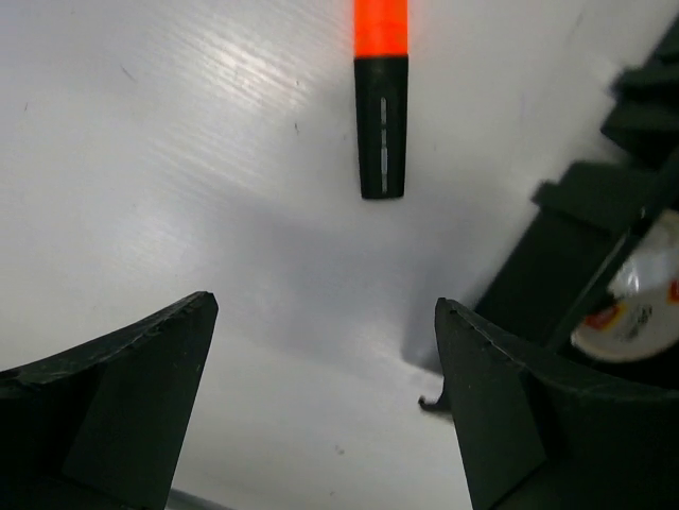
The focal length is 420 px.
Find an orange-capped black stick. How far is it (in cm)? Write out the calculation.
Location: (380, 63)
Edge pixels: (357, 99), (406, 99)
Span in the image = 406 - 357 = 49 px
True span: about 2.6 cm
Depth = focal length * true span / span in the image = 420 * 2.6 / 49 = 22.3 cm
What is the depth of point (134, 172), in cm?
22.8
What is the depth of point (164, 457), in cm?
11.2
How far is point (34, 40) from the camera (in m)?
0.205
